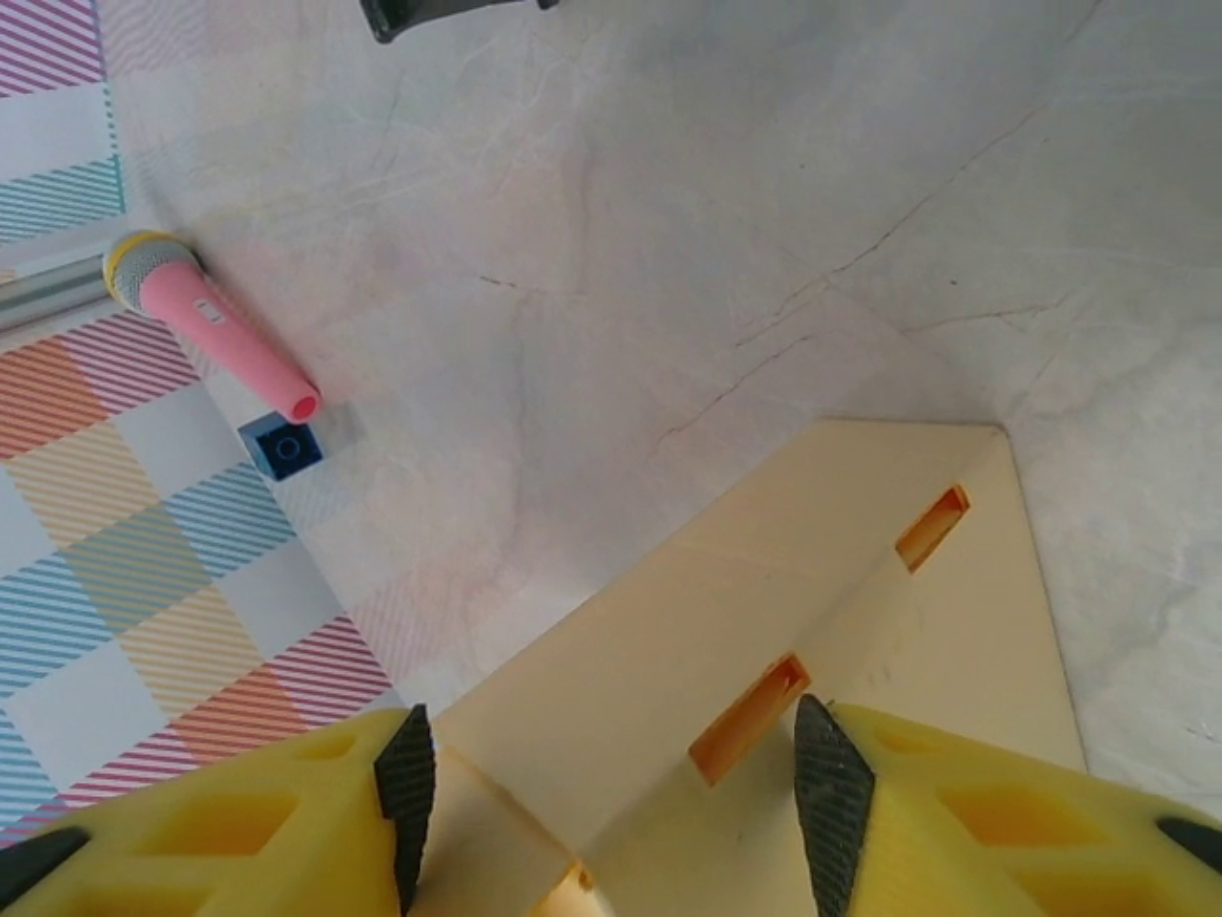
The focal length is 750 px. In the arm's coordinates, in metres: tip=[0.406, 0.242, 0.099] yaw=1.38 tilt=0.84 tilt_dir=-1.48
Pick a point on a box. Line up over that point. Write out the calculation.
Box: at (802, 612)
Spot straight below the gripper: (689, 678)
Offset right in the picture ≈ 0.004 m
Offset up in the picture ≈ 0.000 m
Picture right, in the arm's axes = (cos(yaw), sin(yaw)) = (cos(1.38), sin(1.38)) = (0.190, 0.982)
Picture up, in the arm's axes = (-sin(yaw), cos(yaw)) = (-0.982, 0.190)
Move = offset right × picture right + offset up × picture up = 0.004 × (0.190, 0.982) + 0.000 × (-0.982, 0.190) = (0.001, 0.004) m
Goal = tip + move = (0.406, 0.242) + (0.001, 0.004) = (0.407, 0.246) m
Length of the move = √(0.001² + 0.004²) = 0.004 m
Lined up to begin with (within 0.02 m)? 0.004 < 0.02, so yes
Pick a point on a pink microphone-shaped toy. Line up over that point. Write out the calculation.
Pink microphone-shaped toy: at (212, 325)
Spot straight below the gripper: (689, 678)
Offset right in the picture ≈ -0.392 m
Offset up in the picture ≈ -0.111 m (measured parallel to the ground, though from here the point appears above the landing spot)
Picture right, in the arm's axes = (cos(yaw), sin(yaw)) = (cos(1.38), sin(1.38)) = (0.190, 0.982)
Picture up, in the arm's axes = (-sin(yaw), cos(yaw)) = (-0.982, 0.190)
Move = offset right × picture right + offset up × picture up = -0.392 × (0.190, 0.982) + (-0.111) × (-0.982, 0.190) = (0.035, -0.406) m
Goal = tip + move = (0.406, 0.242) + (0.035, -0.406) = (0.441, -0.164) m
Length of the move = √(0.035² + (-0.406)²) = 0.408 m
Lined up to begin with (within 0.02 m)? 0.408 ≥ 0.02, so no
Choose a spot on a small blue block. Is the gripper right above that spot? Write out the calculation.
Small blue block: at (283, 446)
Spot straight below the gripper: (689, 678)
Offset right in the picture ≈ -0.368 m
Offset up in the picture ≈ -0.189 m (measured parallel to the ground, though from here the point appears above the landing spot)
Picture right, in the arm's axes = (cos(yaw), sin(yaw)) = (cos(1.38), sin(1.38)) = (0.190, 0.982)
Picture up, in the arm's axes = (-sin(yaw), cos(yaw)) = (-0.982, 0.190)
Move = offset right × picture right + offset up × picture up = -0.368 × (0.190, 0.982) + (-0.189) × (-0.982, 0.190) = (0.116, -0.397) m
Goal = tip + move = (0.406, 0.242) + (0.116, -0.397) = (0.522, -0.155) m
Length of the move = √(0.116² + (-0.397)²) = 0.414 m
Lined up (within 0.02 m)? 0.414 ≥ 0.02, so no
